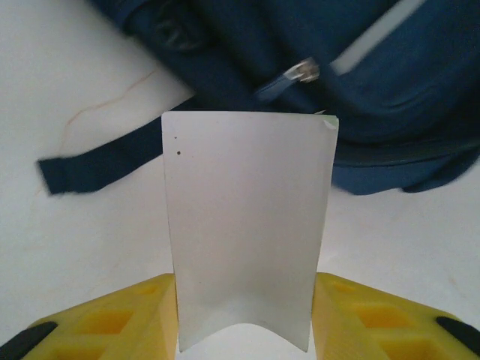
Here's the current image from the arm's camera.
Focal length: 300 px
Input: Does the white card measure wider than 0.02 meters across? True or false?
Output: True.
